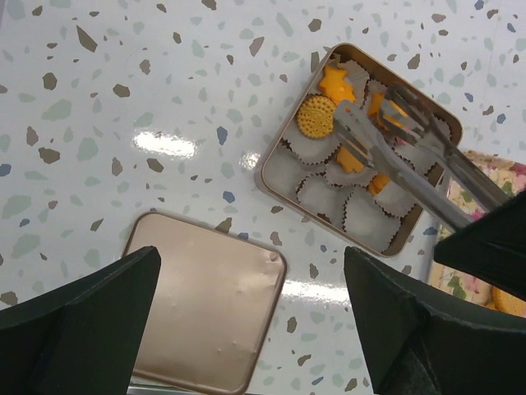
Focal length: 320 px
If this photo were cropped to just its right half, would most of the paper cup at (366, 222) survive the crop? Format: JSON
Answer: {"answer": "yes"}
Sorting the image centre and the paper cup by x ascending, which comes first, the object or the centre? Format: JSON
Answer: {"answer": "the centre"}
